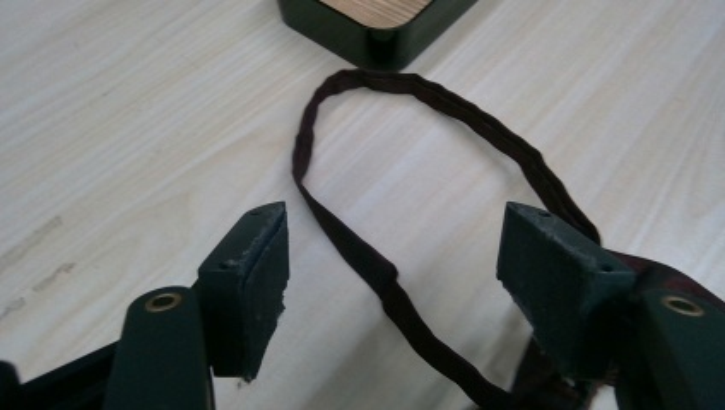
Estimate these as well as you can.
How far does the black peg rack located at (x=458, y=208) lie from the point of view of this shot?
I'd need a view that shows the black peg rack, and this one doesn't.
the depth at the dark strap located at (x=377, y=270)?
15.7 centimetres
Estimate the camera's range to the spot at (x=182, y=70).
21.7 centimetres
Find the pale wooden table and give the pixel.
(x=129, y=110)
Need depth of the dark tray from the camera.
18.3 centimetres
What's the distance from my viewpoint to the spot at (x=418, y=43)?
20.4 centimetres
